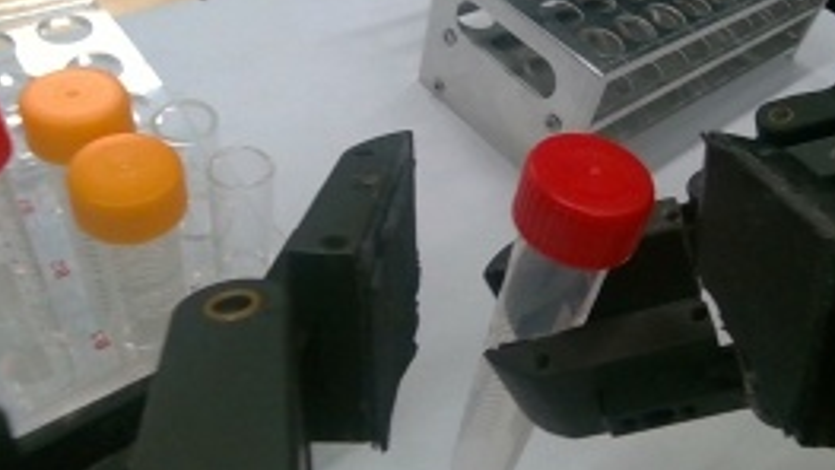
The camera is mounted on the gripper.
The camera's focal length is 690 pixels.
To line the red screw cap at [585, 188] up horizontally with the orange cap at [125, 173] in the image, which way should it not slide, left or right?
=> right
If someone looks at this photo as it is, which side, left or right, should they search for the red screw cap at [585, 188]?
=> right
